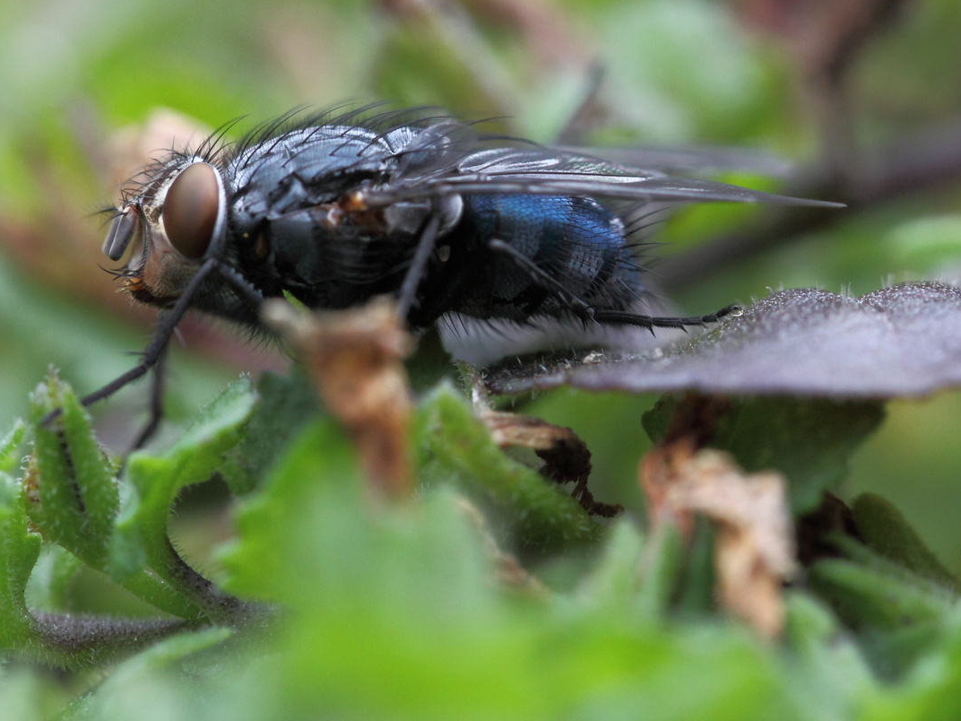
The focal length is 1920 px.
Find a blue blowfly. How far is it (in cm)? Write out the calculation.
Location: (396, 232)
Edges: (106, 238), (820, 203)
Span in the image = √((820 - 106)² + (238 - 203)²) = 715 px
Real span ≈ 1.5 cm
Distance from the camera = focal length × real span / span in the image = 1920 × 1.5 / 715 = 4.0 cm
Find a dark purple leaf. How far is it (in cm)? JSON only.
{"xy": [852, 348], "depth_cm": 3.0}
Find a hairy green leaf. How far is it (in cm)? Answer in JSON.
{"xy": [169, 481], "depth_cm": 3.1}
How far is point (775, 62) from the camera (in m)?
0.054
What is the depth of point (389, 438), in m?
0.028
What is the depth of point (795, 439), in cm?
3.1
